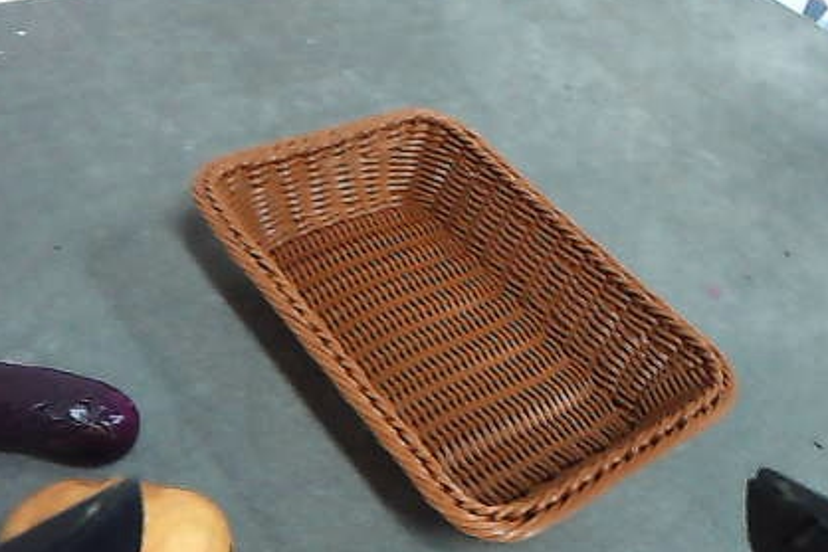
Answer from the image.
does the eggplant fall within 600 millimeters of gripper tips
Yes or no?
Yes.
Relative to my gripper, is the wicker basket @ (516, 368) on the left or the right?
Right.
what depth is the wicker basket at
Give it in mm.
About 545 millimeters.
